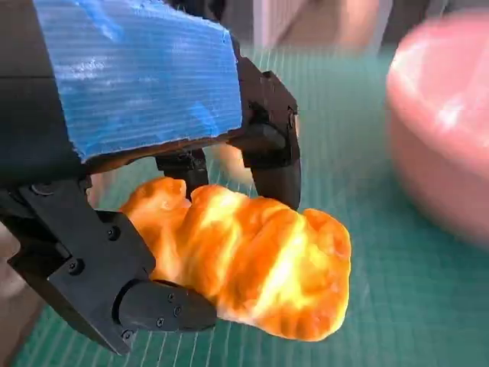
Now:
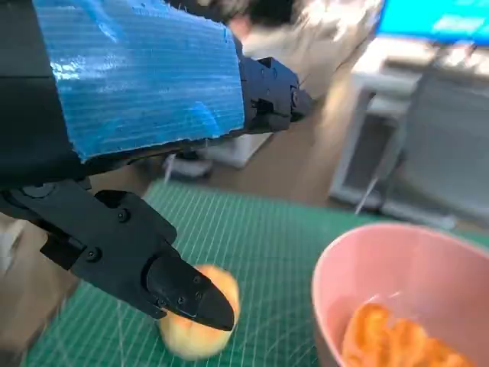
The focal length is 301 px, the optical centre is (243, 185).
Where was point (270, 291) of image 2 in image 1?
[324, 126]
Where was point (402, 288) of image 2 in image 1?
[470, 101]
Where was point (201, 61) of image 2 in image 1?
moved
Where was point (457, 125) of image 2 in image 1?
out of view
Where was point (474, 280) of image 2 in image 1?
out of view
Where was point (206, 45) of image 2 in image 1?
moved
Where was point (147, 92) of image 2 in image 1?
on the gripper
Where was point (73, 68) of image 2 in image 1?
on the gripper
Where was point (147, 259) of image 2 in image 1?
on the gripper
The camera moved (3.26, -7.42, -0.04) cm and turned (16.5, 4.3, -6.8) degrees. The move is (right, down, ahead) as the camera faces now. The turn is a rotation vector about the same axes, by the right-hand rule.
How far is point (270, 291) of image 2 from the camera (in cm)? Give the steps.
Match in image 1: (324, 126)
Lens distortion: small
With the camera's turn undone = (324, 126) rotated by (-16.5, -4.3, 6.8) degrees = (301, 222)
Shift in y = 222 − 291 = -69 px
Pixels from centre = 222 − 185 = 37 px
Depth = (focal length × move down − pixels from centre × move ahead) / shift = (301 × (-7.42) − 37 × (-0.04)) / (-69) = (-2233.42 − (-1.48)) / (-69) = -2231.94 / (-69) = 32.3 cm
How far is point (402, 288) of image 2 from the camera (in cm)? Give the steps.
Match in image 1: (470, 101)
Lens distortion: small
With the camera's turn undone = (470, 101) rotated by (-16.5, -4.3, 6.8) degrees = (434, 215)
Shift in y = 215 − 288 = -73 px
Pixels from centre = 215 − 185 = 30 px
Depth = (focal length × move down − pixels from centre × move ahead) / shift = (301 × (-7.42) − 30 × (-0.04)) / (-73) = (-2233.42 − (-1.2)) / (-73) = -2232.22 / (-73) = 30.6 cm
